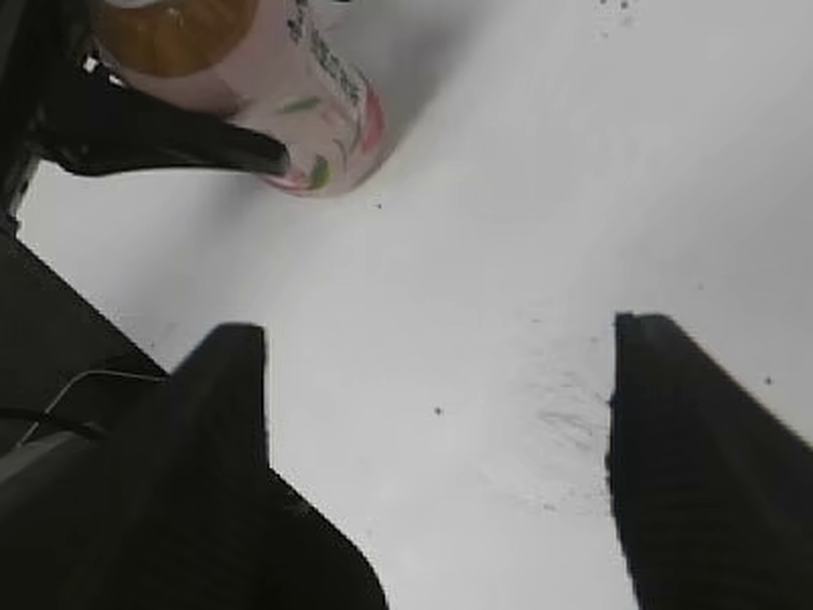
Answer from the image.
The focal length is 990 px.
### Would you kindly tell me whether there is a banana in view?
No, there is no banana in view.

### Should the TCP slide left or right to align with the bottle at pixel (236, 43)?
left

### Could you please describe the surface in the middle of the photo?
It is a plain, whitish surface with a few dark specks and some faint scuff marks.

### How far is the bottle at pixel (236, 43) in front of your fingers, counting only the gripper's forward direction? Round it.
18 cm

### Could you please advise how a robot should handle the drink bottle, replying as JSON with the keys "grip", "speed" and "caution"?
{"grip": "gentle but firm, around the body", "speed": "slow", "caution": "keep it upright and avoid squeezing it too hard"}

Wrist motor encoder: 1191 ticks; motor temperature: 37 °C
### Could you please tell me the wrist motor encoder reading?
1191 ticks

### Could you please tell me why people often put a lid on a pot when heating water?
A lid keeps heat in, so the water boils sooner and uses less energy.

